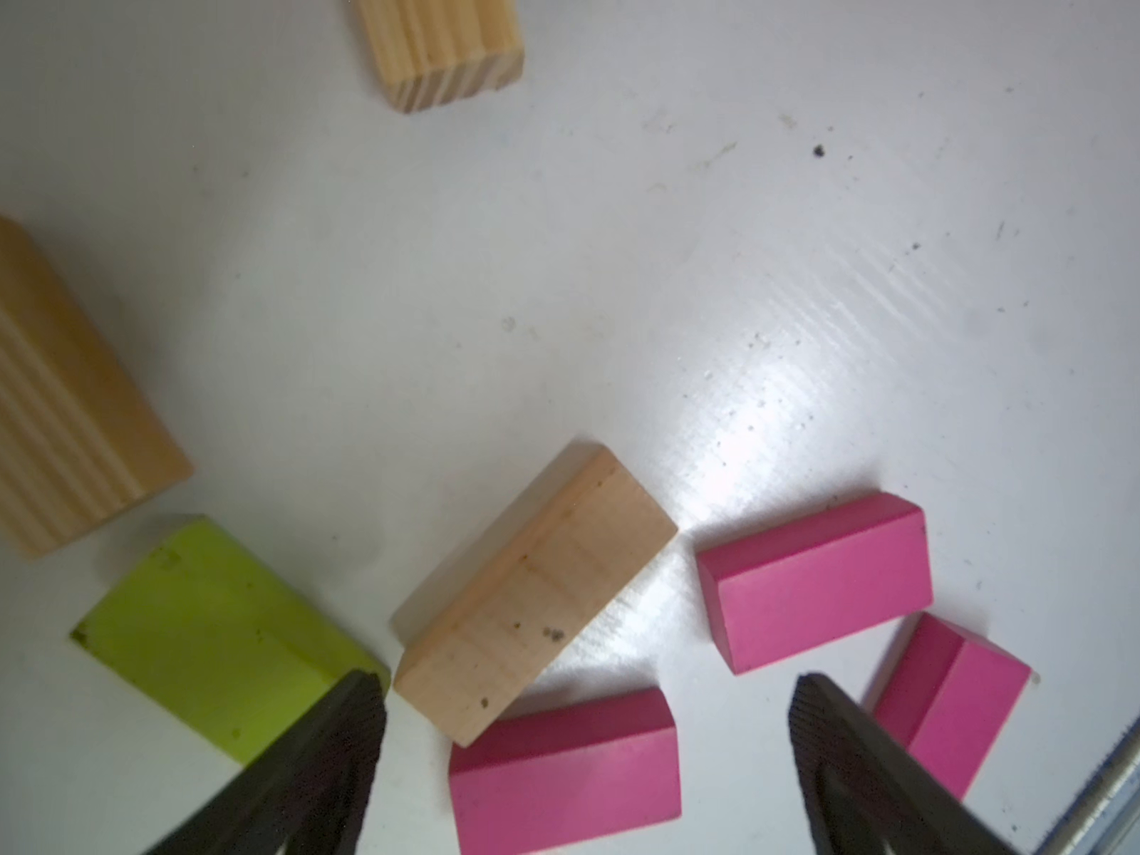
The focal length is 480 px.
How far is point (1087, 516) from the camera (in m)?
0.148
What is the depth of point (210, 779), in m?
0.122
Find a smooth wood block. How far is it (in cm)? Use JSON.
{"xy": [29, 411], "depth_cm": 9.1}
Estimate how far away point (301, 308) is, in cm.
10.6
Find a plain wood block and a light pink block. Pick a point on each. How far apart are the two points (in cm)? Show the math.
Plain wood block: pixel (594, 536), depth ≈ 11.3 cm
Light pink block: pixel (566, 776), depth ≈ 12.0 cm
Difference in the image plane ≈ 5.9 cm
Depth difference = 12.0 - 11.3 = 0.7 cm
Straight-line distance = √(difference in the image plane² + depth difference²) = √(5.9² + 0.7²) = 5.9 cm
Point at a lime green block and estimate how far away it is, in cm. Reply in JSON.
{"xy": [200, 628], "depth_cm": 10.4}
